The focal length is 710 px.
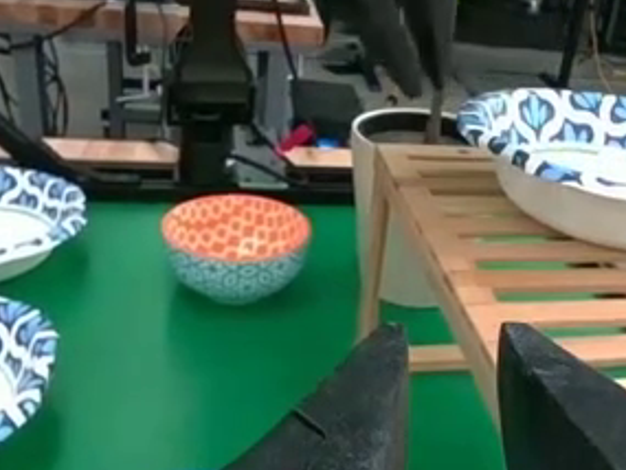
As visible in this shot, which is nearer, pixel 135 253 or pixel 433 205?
pixel 433 205

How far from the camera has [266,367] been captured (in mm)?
488

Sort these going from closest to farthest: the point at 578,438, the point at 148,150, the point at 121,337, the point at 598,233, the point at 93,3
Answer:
the point at 578,438, the point at 598,233, the point at 121,337, the point at 148,150, the point at 93,3

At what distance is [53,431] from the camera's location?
0.433m

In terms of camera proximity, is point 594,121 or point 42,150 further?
point 42,150

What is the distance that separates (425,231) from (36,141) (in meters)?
0.475

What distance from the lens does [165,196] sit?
70.0 centimetres

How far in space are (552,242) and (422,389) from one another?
18.9 cm

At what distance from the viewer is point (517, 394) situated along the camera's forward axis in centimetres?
8.8

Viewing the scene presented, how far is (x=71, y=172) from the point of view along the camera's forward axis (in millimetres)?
689

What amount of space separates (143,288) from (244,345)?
0.351 feet

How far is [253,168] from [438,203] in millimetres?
395

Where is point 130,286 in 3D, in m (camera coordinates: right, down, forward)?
(-0.138, 0.040, 0.571)

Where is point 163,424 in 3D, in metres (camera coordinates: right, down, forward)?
(-0.088, 0.114, 0.439)

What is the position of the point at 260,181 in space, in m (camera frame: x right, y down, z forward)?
(-0.050, -0.053, 0.726)

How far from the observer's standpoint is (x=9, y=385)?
1.470 feet

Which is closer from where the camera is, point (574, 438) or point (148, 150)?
point (574, 438)

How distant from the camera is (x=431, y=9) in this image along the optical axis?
281mm

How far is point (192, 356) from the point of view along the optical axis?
0.498m

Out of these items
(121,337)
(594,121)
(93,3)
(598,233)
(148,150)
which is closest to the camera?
(598,233)

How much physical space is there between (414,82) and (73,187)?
1.355ft

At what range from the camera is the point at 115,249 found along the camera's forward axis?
620 millimetres
